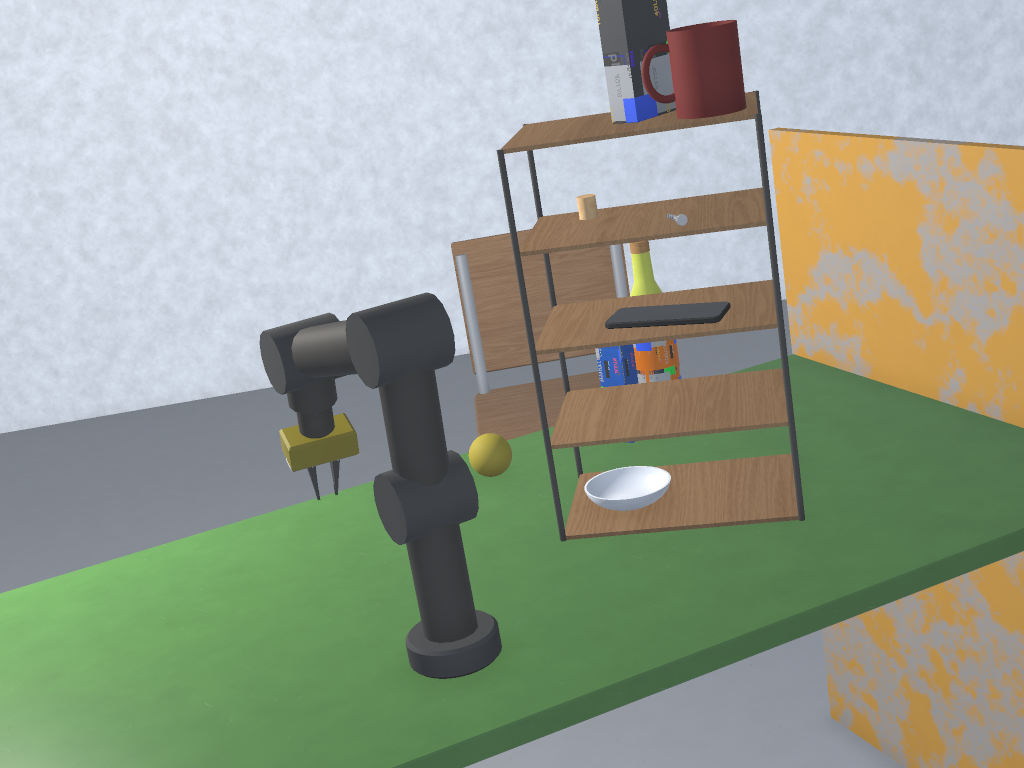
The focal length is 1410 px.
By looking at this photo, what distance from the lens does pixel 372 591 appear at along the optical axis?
182.8 cm

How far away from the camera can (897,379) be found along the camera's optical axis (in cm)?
225.5

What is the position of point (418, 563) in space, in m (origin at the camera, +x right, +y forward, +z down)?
(-0.104, 1.559, 0.199)

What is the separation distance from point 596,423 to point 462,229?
3714 millimetres

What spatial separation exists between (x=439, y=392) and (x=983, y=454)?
3424 mm

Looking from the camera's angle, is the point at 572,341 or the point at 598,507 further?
the point at 598,507

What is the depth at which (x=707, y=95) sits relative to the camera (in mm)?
1703

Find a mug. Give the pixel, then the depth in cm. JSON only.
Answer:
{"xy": [701, 70], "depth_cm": 169.5}

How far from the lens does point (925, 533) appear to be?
173.0cm

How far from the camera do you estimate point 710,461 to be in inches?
81.07

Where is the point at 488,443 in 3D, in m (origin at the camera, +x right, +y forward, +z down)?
(-0.036, 2.128, 0.090)

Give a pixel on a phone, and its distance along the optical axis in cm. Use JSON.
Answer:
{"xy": [668, 315], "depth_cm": 183.8}

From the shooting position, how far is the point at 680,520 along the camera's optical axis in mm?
1873

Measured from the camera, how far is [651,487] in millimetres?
1978

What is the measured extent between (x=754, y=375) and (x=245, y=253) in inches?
150.66

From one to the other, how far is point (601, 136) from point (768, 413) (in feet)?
1.391

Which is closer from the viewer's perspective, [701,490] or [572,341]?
[572,341]

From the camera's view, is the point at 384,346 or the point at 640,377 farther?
the point at 640,377

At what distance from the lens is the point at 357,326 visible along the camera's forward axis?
147.0 cm
